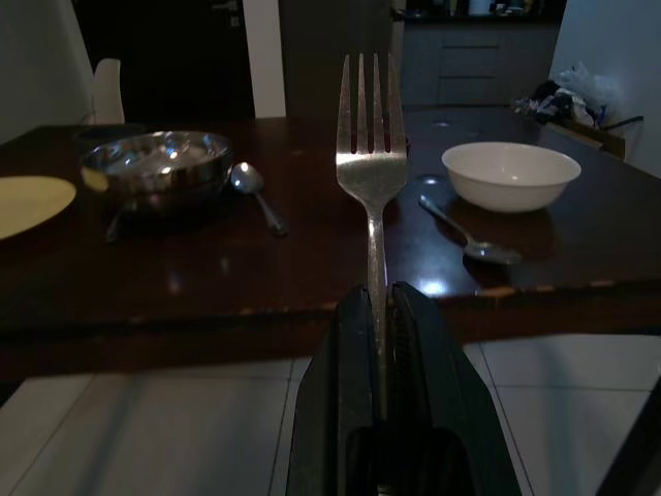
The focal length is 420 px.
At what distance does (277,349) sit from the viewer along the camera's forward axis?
36.3 cm

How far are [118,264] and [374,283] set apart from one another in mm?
376

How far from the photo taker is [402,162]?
0.433 feet

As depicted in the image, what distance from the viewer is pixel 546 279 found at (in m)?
0.374

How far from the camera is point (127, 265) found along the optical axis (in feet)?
1.366

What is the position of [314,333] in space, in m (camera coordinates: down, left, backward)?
(0.075, 0.012, -0.352)

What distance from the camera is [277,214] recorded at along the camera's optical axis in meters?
0.510

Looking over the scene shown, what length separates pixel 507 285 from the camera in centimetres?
36.7

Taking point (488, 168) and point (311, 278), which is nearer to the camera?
point (311, 278)

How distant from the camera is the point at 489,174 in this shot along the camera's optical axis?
0.566m

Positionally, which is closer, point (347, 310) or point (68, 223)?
point (347, 310)

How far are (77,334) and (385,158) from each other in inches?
12.43

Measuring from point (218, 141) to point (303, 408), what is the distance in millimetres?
505

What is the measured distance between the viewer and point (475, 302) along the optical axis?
0.354 meters

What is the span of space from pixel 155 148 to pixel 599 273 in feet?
1.703

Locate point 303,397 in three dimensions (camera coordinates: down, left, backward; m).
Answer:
(0.028, 0.005, -0.076)

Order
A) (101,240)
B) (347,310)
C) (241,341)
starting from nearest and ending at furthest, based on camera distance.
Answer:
(347,310), (241,341), (101,240)

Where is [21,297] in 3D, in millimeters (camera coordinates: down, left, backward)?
(48, 271, -372)

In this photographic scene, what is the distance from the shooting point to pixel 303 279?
0.389m

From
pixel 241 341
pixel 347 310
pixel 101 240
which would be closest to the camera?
pixel 347 310

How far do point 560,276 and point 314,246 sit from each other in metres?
0.233

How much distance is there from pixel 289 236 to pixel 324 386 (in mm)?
391
